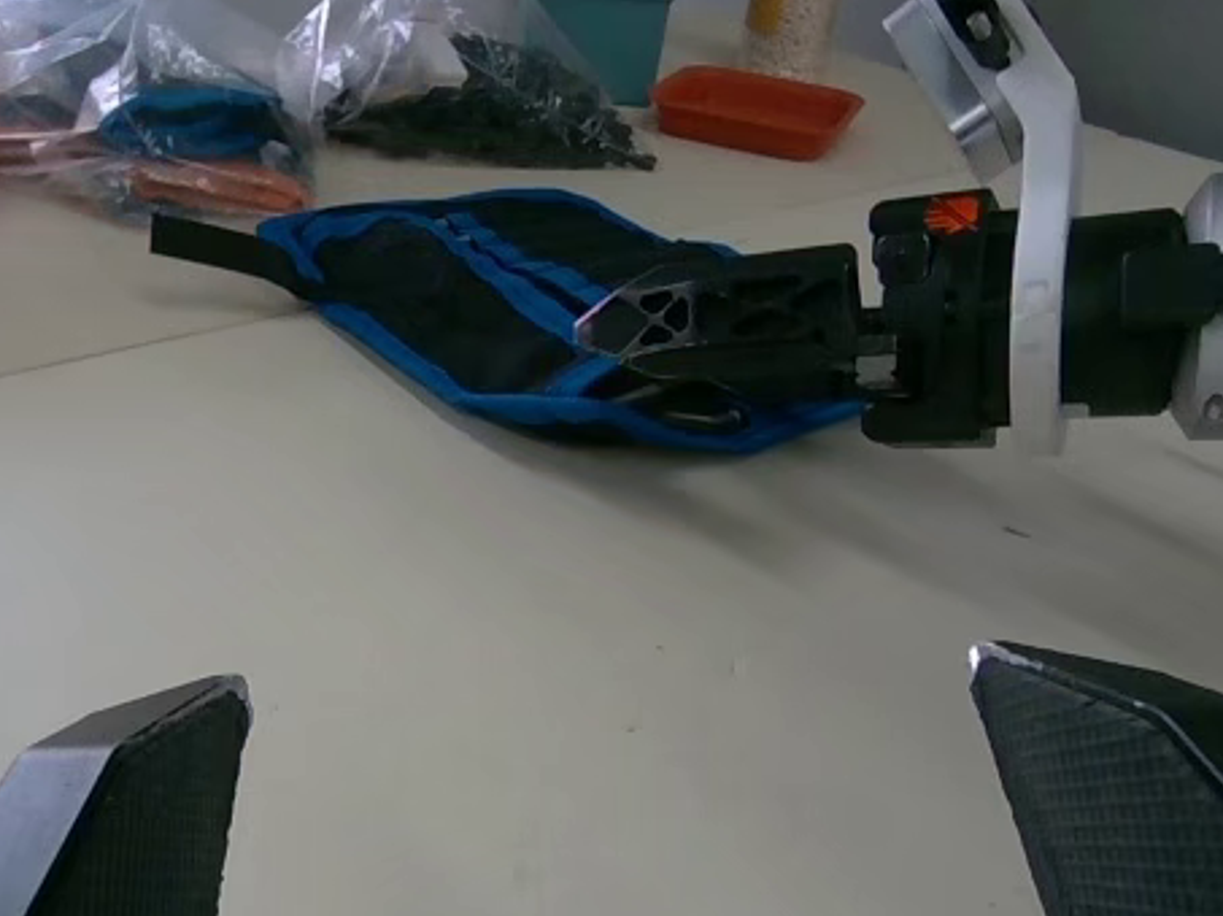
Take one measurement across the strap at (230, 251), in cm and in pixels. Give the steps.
Actual span ≈ 5.4 cm
Opposite edges: (153, 228), (300, 273)
Span in the image = √((300 - 153)² + (273 - 228)²) = 154 px
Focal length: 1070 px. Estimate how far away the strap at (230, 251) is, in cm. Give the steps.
Distance from the camera = focal length · actual span / span in the image = 1070 · 5.4 / 154 = 37.5 cm
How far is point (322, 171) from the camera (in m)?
0.495
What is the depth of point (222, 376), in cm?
32.1
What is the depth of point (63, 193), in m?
0.441
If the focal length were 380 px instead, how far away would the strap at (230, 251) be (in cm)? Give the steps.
Distance from the camera = focal length · actual span / span in the image = 380 · 5.4 / 154 = 13.3 cm
